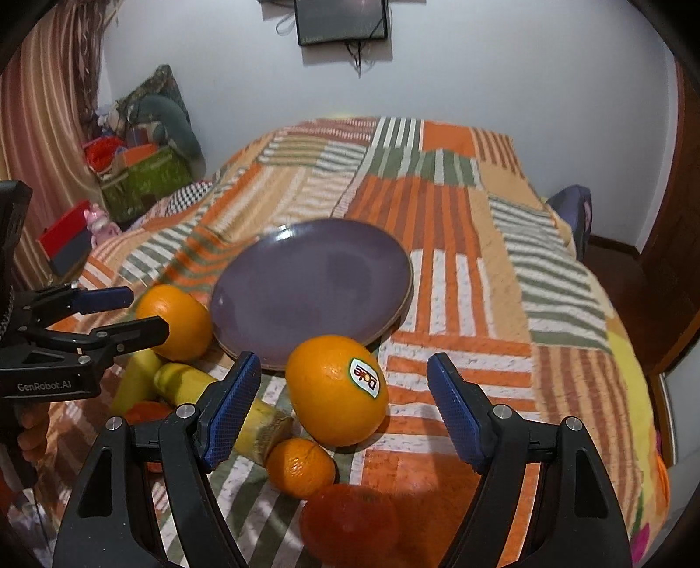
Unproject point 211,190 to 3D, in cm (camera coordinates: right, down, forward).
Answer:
(-29.5, -22.4, 52.7)

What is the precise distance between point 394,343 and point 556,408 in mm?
137

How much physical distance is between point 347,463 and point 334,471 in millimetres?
15

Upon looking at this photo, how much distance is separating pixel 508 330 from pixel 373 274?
0.129 m

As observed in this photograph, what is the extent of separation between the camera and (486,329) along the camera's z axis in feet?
0.625

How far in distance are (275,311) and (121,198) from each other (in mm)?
1554

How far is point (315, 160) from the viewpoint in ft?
1.469

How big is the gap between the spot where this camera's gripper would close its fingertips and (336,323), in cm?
8.8

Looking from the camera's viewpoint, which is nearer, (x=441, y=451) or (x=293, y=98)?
(x=441, y=451)

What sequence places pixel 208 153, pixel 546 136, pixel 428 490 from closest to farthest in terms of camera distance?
pixel 428 490, pixel 546 136, pixel 208 153

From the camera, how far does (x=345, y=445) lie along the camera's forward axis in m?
0.126

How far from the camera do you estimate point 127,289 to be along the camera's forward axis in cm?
17.3

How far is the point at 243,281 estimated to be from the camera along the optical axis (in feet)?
0.866

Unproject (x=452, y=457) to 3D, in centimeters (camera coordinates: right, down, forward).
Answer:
(6.2, 9.5, 12.3)

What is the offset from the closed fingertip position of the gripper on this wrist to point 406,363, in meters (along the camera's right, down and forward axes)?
(0.043, 0.015, 0.051)

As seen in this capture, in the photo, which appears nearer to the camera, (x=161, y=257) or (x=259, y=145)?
(x=161, y=257)

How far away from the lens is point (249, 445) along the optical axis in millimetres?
123

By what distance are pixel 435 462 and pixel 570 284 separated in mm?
249

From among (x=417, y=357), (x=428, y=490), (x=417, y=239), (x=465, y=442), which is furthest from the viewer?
(x=417, y=239)

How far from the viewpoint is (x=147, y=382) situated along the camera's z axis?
0.547 feet

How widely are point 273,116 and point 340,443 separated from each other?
1.462 meters

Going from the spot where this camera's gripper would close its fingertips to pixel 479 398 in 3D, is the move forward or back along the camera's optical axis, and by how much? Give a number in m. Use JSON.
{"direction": "back", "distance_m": 0.050}

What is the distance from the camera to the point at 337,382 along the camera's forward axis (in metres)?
0.118

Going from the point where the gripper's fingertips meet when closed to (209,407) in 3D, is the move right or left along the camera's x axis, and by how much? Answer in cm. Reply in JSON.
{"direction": "left", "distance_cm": 4.3}

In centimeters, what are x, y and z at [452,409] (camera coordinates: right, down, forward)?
(3.8, 4.2, 8.3)

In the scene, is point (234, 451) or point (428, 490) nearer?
point (428, 490)

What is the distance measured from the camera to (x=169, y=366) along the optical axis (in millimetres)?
165
